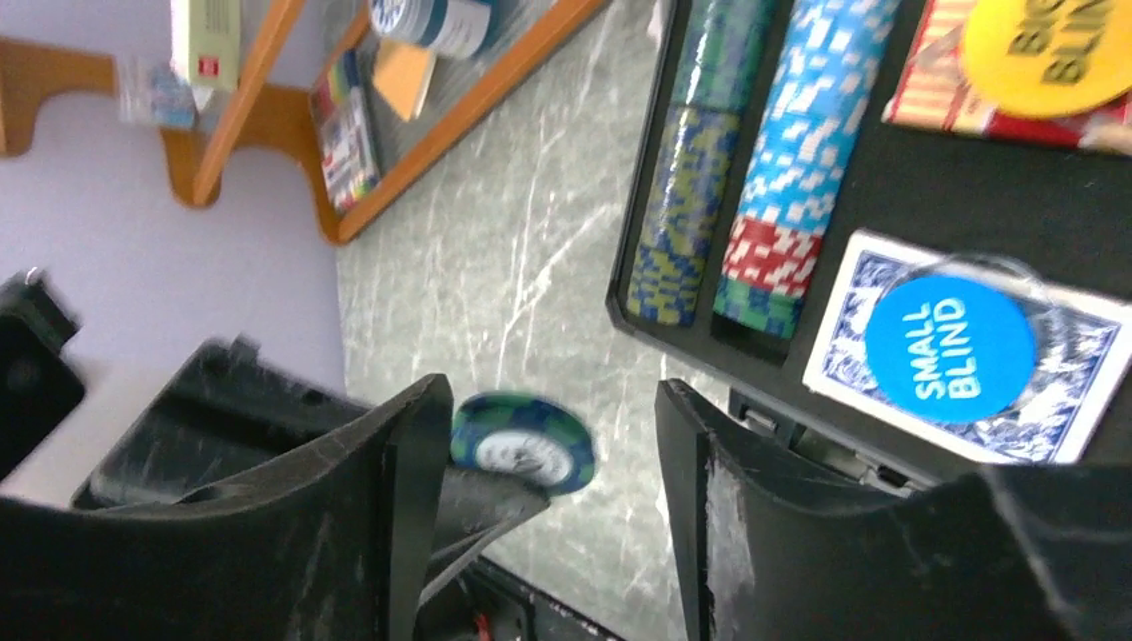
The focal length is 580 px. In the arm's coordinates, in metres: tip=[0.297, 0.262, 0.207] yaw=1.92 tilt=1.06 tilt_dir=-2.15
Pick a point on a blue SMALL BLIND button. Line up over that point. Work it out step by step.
Blue SMALL BLIND button: pixel (949, 334)
Where the gripper would land: (808, 339)
Offset right in the image ≈ 0.058 m
Offset up in the image ≈ 0.010 m
Image right, in the arm's axes = (cos(yaw), sin(yaw)) = (cos(1.92), sin(1.92)) = (-0.342, 0.940)
Image up, in the arm's axes = (-sin(yaw), cos(yaw)) = (-0.940, -0.342)
Move = offset right * image right + offset up * image up = 0.058 * (-0.342, 0.940) + 0.010 * (-0.940, -0.342) = (-0.029, 0.051) m
Goal = tip + move = (0.297, 0.262) + (-0.029, 0.051) = (0.268, 0.313) m
Length of the move = sqrt((-0.029)^2 + 0.051^2) = 0.059 m
Lined up before the move (within 0.02 m)? 0.059 >= 0.02, so no
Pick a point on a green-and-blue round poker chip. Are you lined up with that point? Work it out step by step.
Green-and-blue round poker chip: pixel (521, 437)
Where the gripper would land: (808, 339)
Offset right in the image ≈ -0.007 m
Offset up in the image ≈ -0.012 m
Image right, in the arm's axes = (cos(yaw), sin(yaw)) = (cos(1.92), sin(1.92)) = (-0.342, 0.940)
Image up, in the arm's axes = (-sin(yaw), cos(yaw)) = (-0.940, -0.342)
Move = offset right * image right + offset up * image up = -0.007 * (-0.342, 0.940) + (-0.012) * (-0.940, -0.342) = (0.014, -0.002) m
Goal = tip + move = (0.297, 0.262) + (0.014, -0.002) = (0.311, 0.260) m
Length of the move = sqrt(0.014^2 + (-0.002)^2) = 0.014 m
Lined up (within 0.02 m)? 0.014 < 0.02, so yes
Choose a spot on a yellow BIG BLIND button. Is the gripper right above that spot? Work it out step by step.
Yellow BIG BLIND button: pixel (1047, 47)
Where the gripper would land: (808, 339)
Offset right in the image ≈ 0.078 m
Offset up in the image ≈ 0.095 m
Image right, in the arm's axes = (cos(yaw), sin(yaw)) = (cos(1.92), sin(1.92)) = (-0.342, 0.940)
Image up, in the arm's axes = (-sin(yaw), cos(yaw)) = (-0.940, -0.342)
Move = offset right * image right + offset up * image up = 0.078 * (-0.342, 0.940) + 0.095 * (-0.940, -0.342) = (-0.116, 0.041) m
Goal = tip + move = (0.297, 0.262) + (-0.116, 0.041) = (0.181, 0.303) m
Length of the move = sqrt((-0.116)^2 + 0.041^2) = 0.123 m
Lined up (within 0.02 m)? 0.123 >= 0.02, so no
